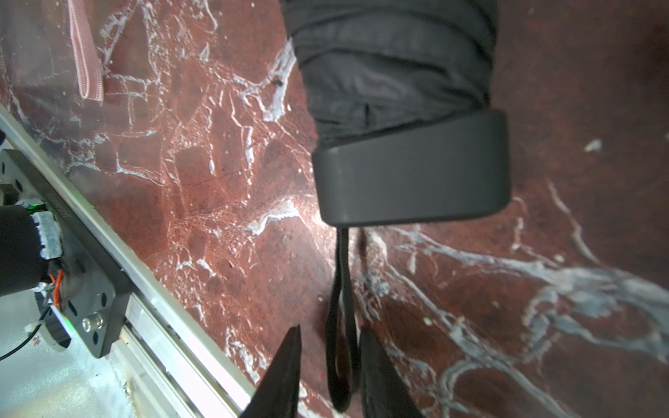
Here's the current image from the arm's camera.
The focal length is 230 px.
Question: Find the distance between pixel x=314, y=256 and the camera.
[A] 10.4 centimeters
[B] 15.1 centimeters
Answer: A

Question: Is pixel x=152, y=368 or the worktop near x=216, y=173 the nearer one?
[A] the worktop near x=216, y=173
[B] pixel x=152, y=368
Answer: A

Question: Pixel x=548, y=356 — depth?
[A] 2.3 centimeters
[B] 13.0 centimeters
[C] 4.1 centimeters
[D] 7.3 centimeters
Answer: D

